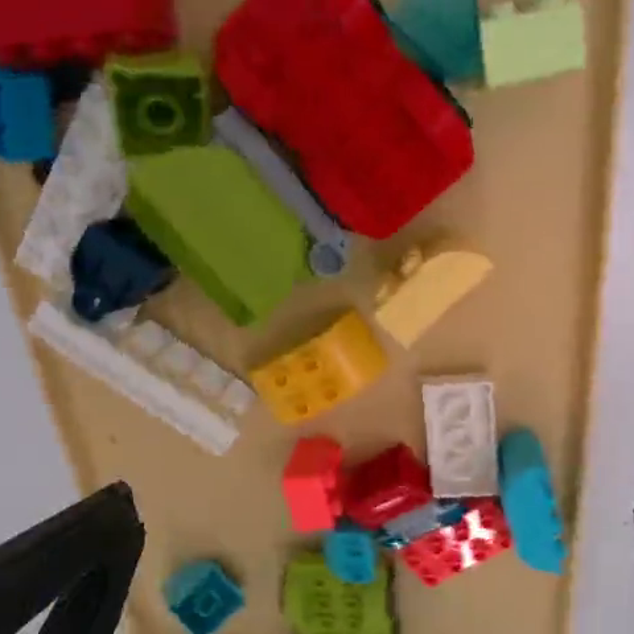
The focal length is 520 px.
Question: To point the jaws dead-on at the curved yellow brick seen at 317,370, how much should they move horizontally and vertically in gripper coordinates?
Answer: Go 3.2 cm left and 4.7 cm down.

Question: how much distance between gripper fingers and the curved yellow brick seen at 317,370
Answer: Approximately 13.8 cm.

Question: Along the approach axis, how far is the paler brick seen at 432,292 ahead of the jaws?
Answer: Around 11.3 cm forward.

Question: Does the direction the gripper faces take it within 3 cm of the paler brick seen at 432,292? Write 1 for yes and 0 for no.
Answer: 1

